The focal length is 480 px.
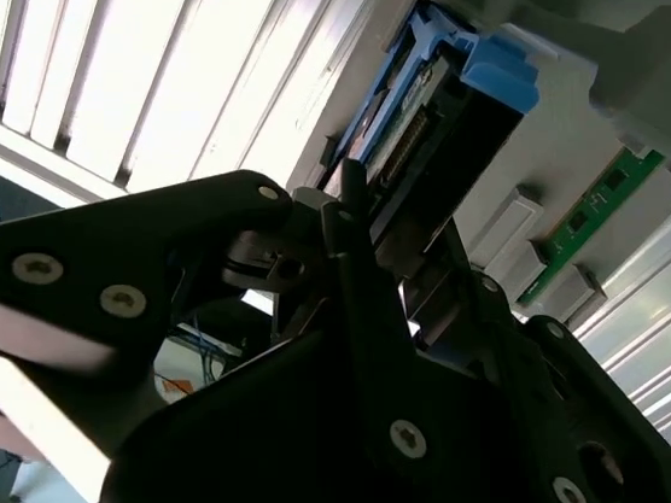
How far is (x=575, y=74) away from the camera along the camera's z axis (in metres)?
0.236

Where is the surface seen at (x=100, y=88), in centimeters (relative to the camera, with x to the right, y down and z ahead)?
(-13.4, -9.3, 27.5)

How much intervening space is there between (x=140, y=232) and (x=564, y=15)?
0.229 metres

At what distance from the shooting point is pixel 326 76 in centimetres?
25.8

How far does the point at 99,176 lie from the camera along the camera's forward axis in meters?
0.306

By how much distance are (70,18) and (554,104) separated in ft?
0.858

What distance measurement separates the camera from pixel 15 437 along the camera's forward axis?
81mm

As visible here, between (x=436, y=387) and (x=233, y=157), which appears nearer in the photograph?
(x=436, y=387)

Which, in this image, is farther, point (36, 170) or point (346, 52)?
point (36, 170)

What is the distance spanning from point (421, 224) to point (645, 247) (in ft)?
0.758

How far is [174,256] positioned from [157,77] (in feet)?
0.707

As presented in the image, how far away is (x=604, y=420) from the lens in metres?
0.098

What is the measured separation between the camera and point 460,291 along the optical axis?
0.119m

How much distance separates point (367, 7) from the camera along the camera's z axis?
0.238 m

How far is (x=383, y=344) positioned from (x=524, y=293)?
0.235 meters

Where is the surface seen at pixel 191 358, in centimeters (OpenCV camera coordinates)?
(-40.1, 30.0, 135.1)

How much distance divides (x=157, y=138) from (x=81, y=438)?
252 mm

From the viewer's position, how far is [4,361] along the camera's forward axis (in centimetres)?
6.9

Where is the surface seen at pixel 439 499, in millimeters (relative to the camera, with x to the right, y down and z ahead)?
(14, 34, 65)

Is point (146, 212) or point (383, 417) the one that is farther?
point (146, 212)

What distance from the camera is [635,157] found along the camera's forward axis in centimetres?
24.7

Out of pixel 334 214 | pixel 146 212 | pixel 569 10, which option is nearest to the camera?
pixel 146 212

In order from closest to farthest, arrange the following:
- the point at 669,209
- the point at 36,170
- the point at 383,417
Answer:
1. the point at 383,417
2. the point at 669,209
3. the point at 36,170
